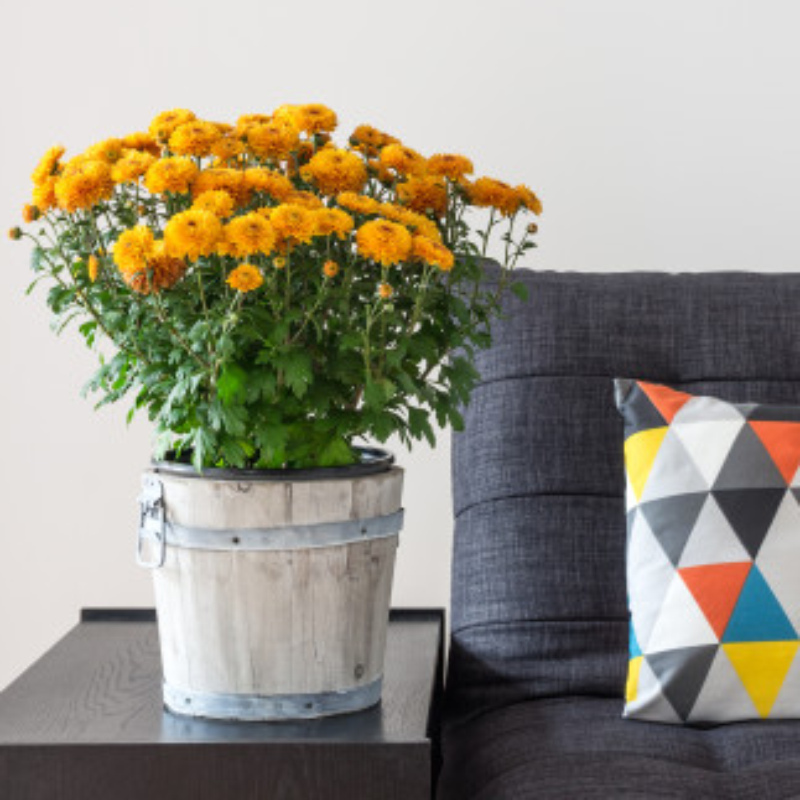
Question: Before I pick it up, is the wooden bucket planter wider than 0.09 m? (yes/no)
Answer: yes

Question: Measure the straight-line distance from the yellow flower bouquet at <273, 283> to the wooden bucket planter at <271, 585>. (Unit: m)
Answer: 0.25

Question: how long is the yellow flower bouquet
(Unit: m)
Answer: 0.42

